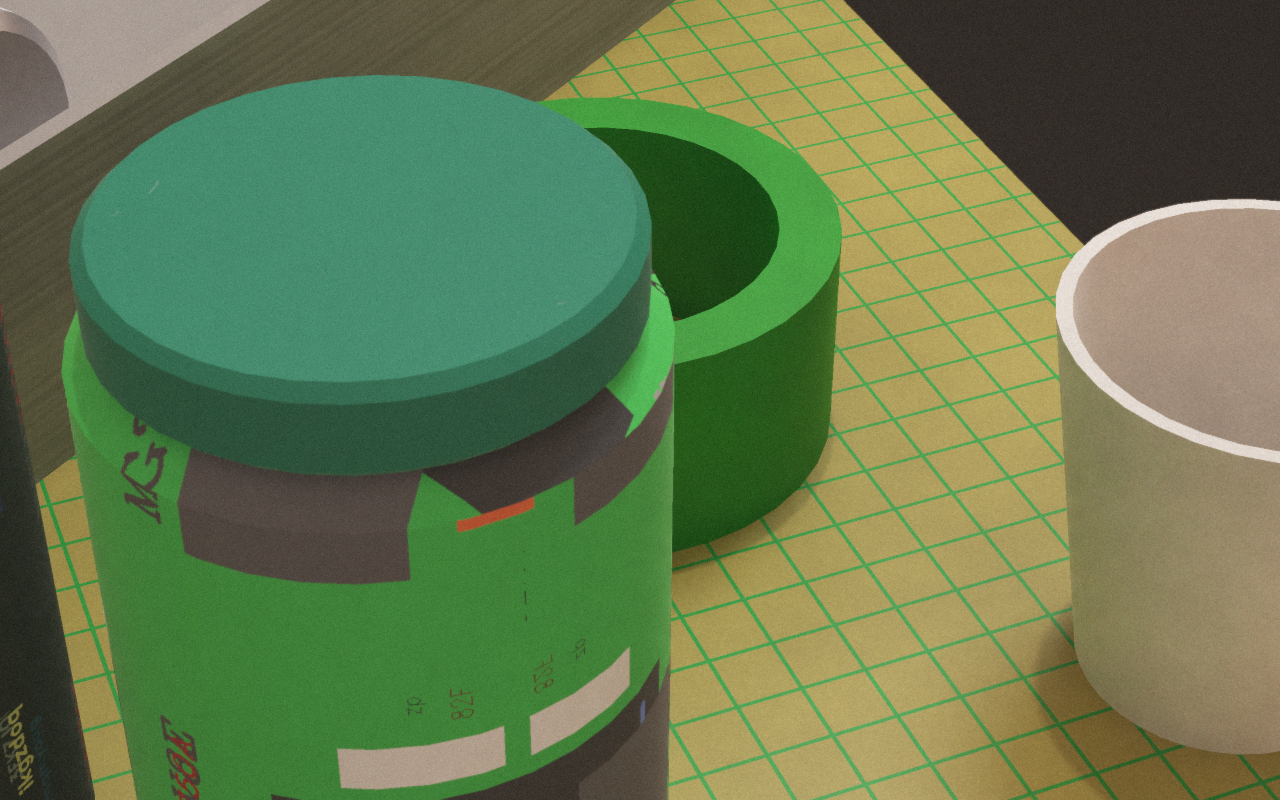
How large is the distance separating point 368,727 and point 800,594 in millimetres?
174

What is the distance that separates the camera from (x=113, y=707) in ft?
1.53

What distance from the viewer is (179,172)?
342mm

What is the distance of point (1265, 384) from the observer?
0.48 metres

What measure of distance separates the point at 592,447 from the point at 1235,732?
0.600ft

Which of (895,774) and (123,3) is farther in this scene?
(123,3)

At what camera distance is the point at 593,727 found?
352 mm

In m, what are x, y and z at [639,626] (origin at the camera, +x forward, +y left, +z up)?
(0.353, 0.000, -0.032)

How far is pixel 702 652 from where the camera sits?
1.575ft

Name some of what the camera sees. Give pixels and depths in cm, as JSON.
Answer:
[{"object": "jar", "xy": [378, 450], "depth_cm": 30.9}]

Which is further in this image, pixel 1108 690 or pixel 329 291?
pixel 1108 690

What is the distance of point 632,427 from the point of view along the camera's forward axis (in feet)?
1.08

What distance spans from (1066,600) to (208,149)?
0.22 m

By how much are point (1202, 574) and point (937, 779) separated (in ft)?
0.21

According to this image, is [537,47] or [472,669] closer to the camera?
[472,669]

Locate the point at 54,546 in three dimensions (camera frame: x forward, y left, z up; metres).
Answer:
(0.504, 0.119, -0.030)

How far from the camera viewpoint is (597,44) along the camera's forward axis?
2.159 ft

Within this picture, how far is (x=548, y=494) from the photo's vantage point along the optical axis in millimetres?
319
